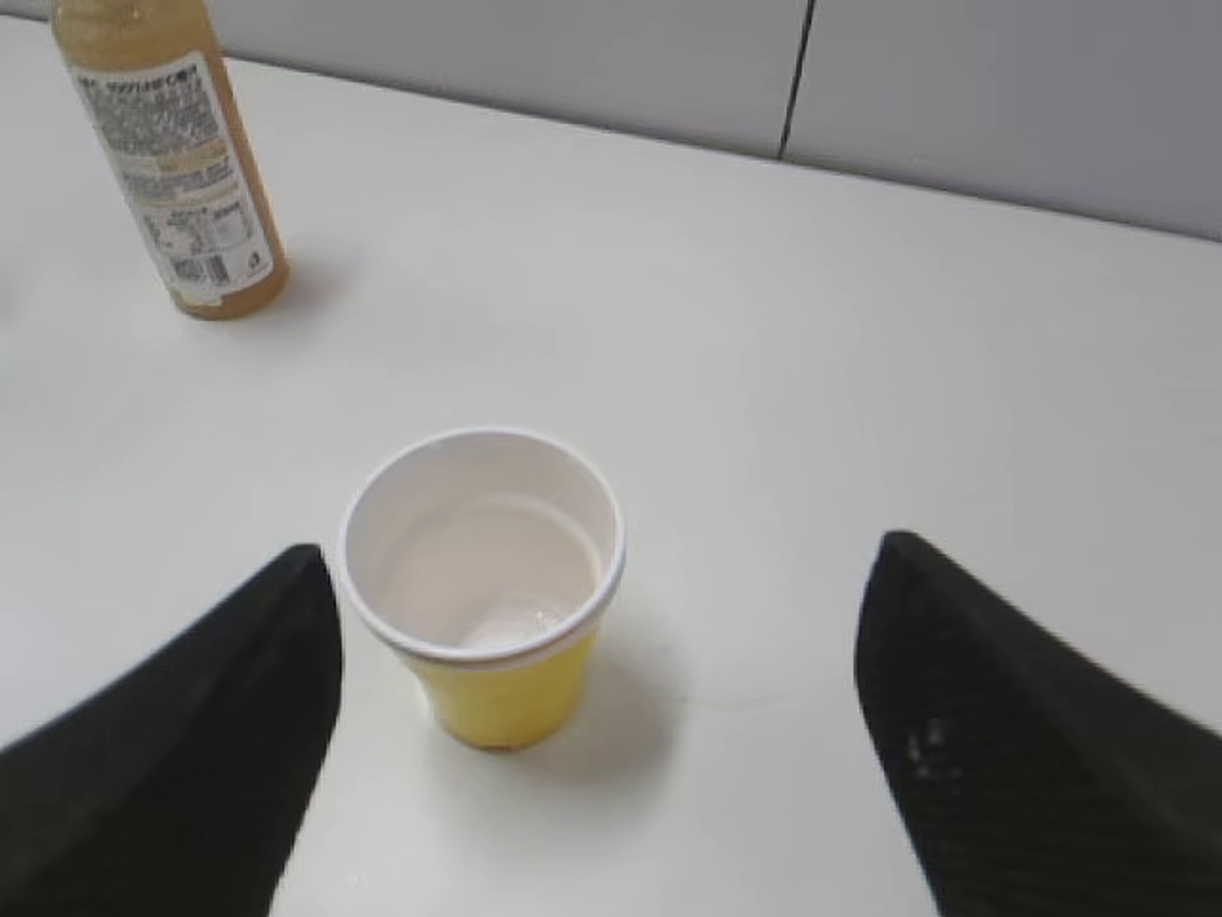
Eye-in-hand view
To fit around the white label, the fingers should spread 4.5 centimetres.
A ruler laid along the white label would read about 9.4 centimetres.
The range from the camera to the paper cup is 28.9 centimetres.
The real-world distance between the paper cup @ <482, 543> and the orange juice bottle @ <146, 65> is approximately 19.7 centimetres.
